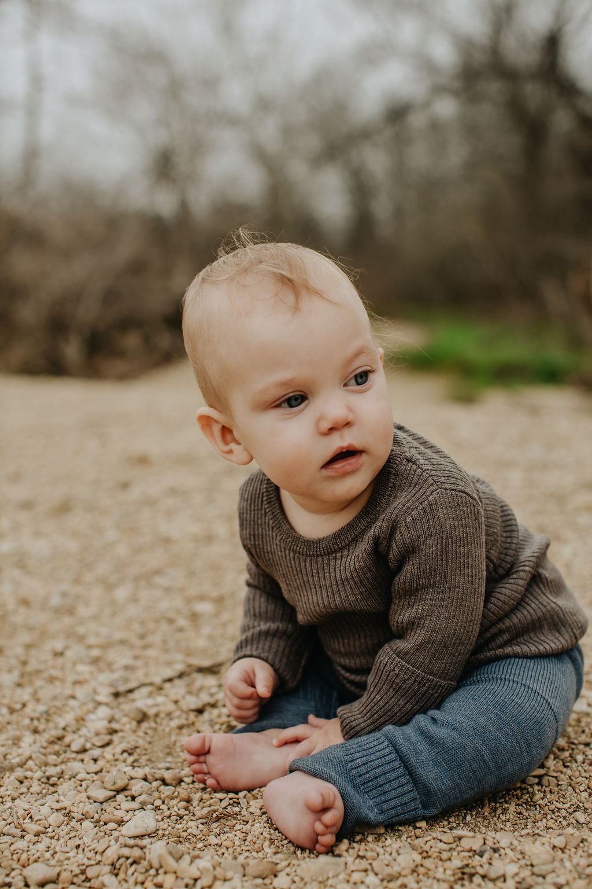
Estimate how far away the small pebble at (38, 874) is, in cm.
84.3
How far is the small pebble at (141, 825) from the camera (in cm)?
88.5
